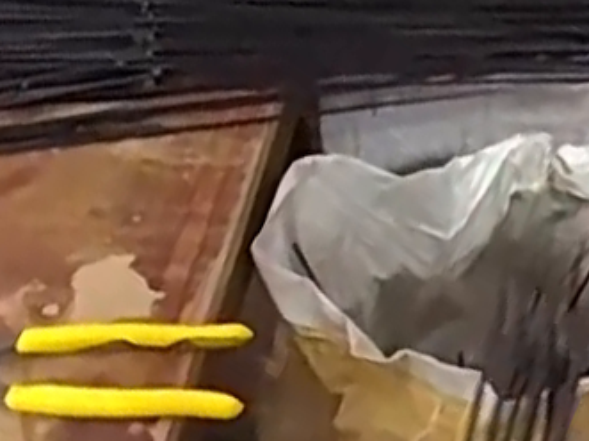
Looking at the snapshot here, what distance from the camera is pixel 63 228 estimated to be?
1.865ft

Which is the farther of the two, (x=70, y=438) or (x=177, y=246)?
(x=177, y=246)

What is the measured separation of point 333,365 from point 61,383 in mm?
157

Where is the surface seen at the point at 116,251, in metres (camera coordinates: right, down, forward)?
(-0.092, 0.016, 0.555)

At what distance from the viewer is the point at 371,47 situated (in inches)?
25.26

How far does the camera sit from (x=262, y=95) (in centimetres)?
62.3

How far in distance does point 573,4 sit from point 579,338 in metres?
0.343

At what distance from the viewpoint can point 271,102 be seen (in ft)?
2.041

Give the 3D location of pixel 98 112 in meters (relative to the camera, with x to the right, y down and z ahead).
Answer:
(-0.113, -0.062, 0.616)

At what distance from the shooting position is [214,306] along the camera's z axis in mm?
525

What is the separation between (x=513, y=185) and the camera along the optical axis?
63.8cm

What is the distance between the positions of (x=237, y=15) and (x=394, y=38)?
95 mm

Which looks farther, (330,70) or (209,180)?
(330,70)

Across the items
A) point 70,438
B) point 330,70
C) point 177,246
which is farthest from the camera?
point 330,70

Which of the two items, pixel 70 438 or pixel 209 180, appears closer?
pixel 70 438

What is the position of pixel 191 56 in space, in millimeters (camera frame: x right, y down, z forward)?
(-61, -97, 630)

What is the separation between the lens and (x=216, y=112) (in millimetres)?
618

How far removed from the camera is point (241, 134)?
23.68 inches

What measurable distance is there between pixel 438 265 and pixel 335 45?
0.145 m

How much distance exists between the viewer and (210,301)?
52.8 centimetres

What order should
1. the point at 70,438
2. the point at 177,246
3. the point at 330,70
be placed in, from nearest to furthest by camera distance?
1. the point at 70,438
2. the point at 177,246
3. the point at 330,70

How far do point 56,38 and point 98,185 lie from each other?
0.124m

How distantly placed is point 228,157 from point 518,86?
0.172 meters
